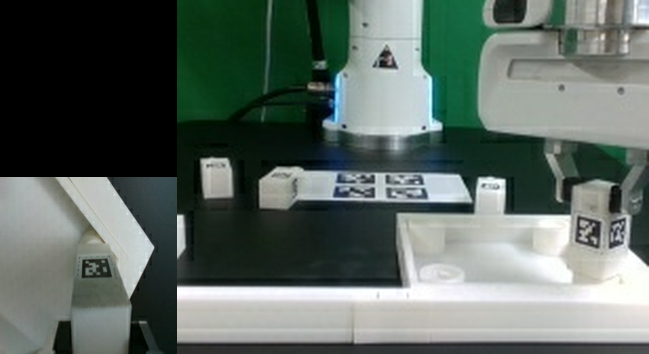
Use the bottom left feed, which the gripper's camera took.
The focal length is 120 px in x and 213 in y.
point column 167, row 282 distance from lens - 0.17 metres
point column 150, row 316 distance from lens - 0.18 metres
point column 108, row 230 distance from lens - 0.12 metres
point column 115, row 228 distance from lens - 0.12 metres
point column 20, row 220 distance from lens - 0.14 metres
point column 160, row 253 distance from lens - 0.16 metres
